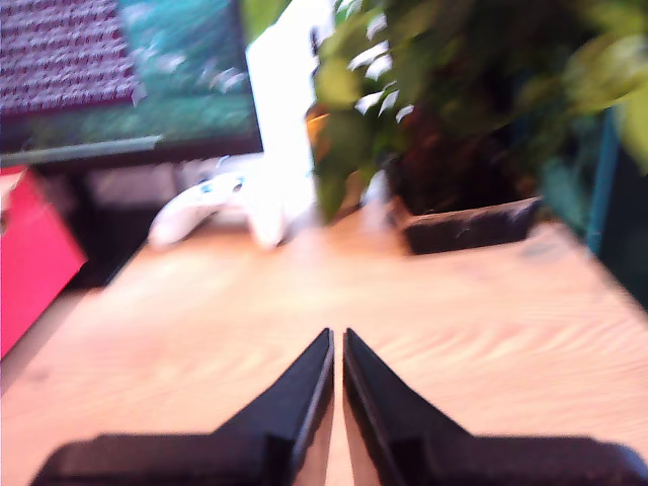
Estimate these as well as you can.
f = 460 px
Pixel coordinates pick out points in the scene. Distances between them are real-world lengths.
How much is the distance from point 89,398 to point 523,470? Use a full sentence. The direct distance between point 89,398 and point 523,470 works out to 36.0 centimeters.
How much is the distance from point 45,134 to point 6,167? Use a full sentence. The direct distance between point 45,134 and point 6,167 works out to 5.5 centimeters.
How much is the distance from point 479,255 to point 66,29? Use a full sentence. The direct distance between point 479,255 and point 66,29 works out to 40.1 centimeters.
